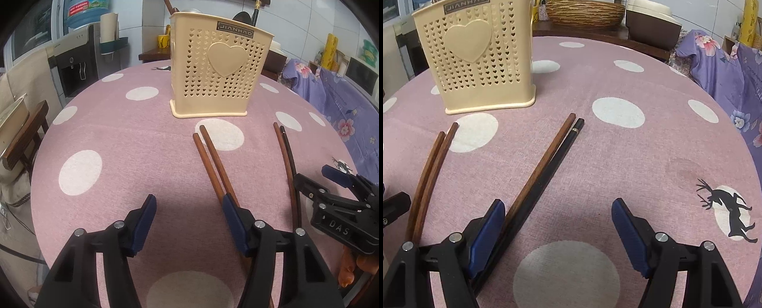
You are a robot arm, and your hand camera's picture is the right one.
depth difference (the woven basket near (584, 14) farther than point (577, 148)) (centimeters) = 40
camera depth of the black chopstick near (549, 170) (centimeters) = 15
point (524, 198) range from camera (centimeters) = 13
